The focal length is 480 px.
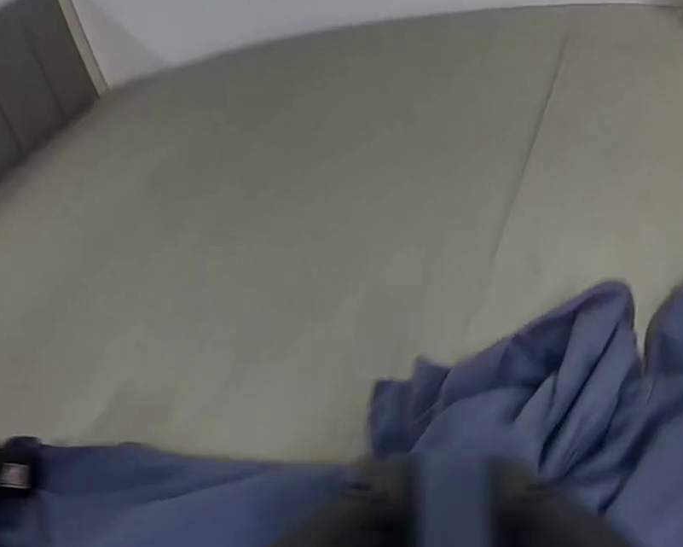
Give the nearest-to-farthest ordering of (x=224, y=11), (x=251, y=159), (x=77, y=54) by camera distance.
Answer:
(x=251, y=159), (x=224, y=11), (x=77, y=54)

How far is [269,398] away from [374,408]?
0.074m

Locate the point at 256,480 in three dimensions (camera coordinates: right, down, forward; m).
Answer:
(-0.049, 0.109, 0.245)

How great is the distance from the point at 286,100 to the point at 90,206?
313mm

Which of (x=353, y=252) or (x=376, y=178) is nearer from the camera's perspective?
(x=353, y=252)

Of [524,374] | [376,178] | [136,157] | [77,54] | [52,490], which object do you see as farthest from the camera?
[77,54]

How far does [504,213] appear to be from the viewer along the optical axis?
0.370 metres

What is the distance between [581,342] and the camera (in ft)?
0.749

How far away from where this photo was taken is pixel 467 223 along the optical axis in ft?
1.228

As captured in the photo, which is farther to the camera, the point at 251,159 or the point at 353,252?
the point at 251,159

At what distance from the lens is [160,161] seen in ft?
2.117

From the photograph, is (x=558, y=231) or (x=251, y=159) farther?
(x=251, y=159)

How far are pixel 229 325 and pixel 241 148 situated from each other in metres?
0.304

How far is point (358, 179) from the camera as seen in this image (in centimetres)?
46.5

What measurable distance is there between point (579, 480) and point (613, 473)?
0.056 feet

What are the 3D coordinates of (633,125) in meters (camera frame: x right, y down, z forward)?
(0.295, -0.154, 0.419)

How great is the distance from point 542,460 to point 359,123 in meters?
0.448

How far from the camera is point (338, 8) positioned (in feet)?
3.146

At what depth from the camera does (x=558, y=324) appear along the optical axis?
0.814ft

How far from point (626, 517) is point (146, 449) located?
0.279m

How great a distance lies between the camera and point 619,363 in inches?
8.58

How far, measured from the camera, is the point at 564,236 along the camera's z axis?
333 mm

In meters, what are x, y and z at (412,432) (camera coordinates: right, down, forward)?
(0.035, 0.083, 0.243)
